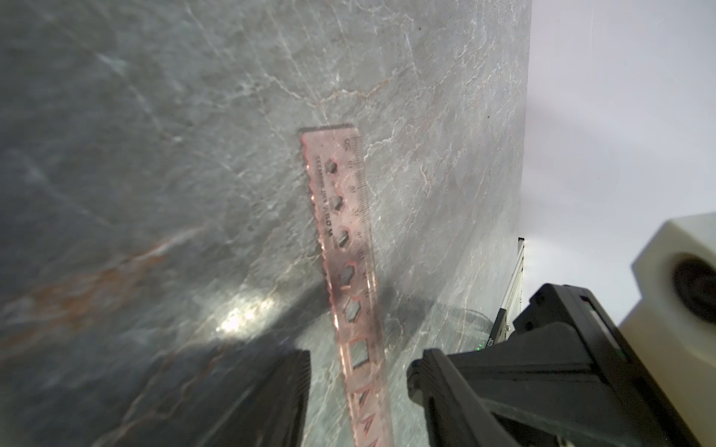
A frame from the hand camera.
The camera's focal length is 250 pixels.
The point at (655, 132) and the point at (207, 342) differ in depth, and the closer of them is the point at (207, 342).
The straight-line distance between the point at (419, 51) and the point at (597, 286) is 64.5 centimetres.
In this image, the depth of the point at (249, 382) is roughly 8.2 centimetres.
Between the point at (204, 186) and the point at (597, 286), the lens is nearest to the point at (204, 186).
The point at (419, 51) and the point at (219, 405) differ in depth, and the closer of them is the point at (219, 405).
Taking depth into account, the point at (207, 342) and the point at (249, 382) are 2.2 centimetres apart.
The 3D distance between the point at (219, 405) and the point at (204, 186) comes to 6.1 centimetres.
